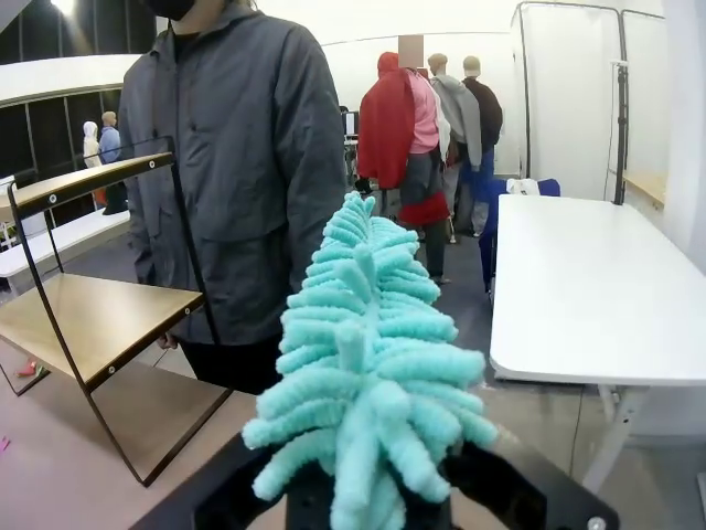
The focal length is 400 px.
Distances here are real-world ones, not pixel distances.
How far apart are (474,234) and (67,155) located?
22.023 feet

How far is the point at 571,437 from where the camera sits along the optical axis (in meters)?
1.314

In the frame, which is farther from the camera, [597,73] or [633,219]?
[597,73]

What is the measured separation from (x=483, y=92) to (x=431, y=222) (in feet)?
4.315

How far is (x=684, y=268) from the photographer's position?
75.1 centimetres

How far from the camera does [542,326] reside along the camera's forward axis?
2.054 feet

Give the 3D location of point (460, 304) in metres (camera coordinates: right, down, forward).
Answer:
(0.636, 0.165, 2.294)

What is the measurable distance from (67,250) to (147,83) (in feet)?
4.298

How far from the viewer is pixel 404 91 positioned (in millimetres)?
2024

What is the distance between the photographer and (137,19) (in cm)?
509.1

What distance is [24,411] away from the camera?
0.487 m

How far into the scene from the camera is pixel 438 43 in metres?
4.716

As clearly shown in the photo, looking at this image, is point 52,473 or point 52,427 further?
point 52,427

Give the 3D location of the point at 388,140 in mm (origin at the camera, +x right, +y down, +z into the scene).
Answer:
(197, -745, 2102)

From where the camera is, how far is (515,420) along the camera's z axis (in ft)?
4.778

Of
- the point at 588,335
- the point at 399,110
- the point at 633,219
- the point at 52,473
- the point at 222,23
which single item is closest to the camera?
the point at 52,473

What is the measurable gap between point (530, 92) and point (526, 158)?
1.872ft

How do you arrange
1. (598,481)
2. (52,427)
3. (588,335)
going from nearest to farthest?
(52,427)
(588,335)
(598,481)

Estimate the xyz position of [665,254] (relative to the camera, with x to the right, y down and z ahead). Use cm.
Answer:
(84.9, -5.9, 84.3)

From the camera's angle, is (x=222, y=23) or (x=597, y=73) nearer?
(x=222, y=23)

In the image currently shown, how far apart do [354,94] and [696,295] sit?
17.808ft

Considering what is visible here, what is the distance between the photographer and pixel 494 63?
4619 mm

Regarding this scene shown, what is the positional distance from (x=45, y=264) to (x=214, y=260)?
1.349 m
